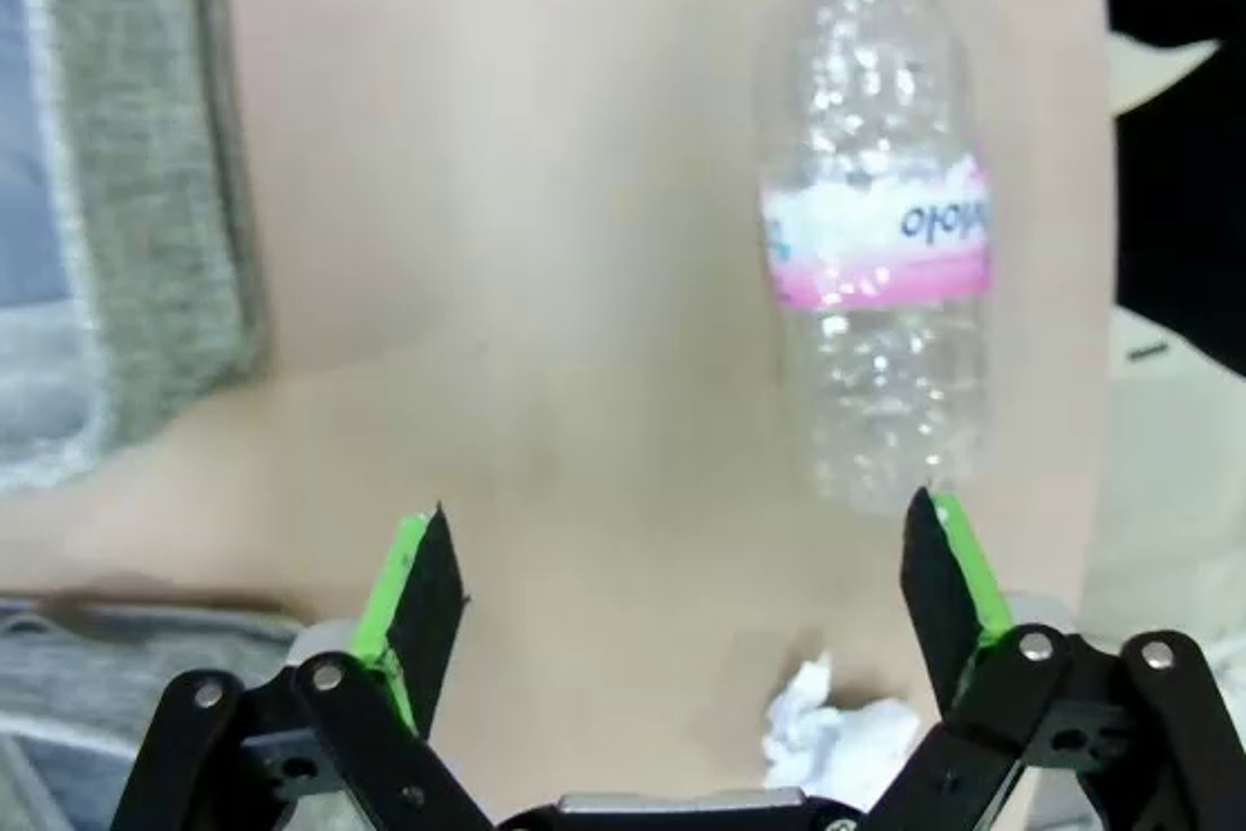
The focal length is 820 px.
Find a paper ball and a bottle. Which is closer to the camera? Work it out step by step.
Paper ball: at (841, 738), depth ~ 24.7 cm
Bottle: at (875, 184), depth ~ 18.3 cm
Comparison: 18.3 < 24.7
Closer: bottle
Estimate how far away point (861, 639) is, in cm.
26.2
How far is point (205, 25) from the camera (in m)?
0.205
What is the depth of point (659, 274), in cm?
23.5
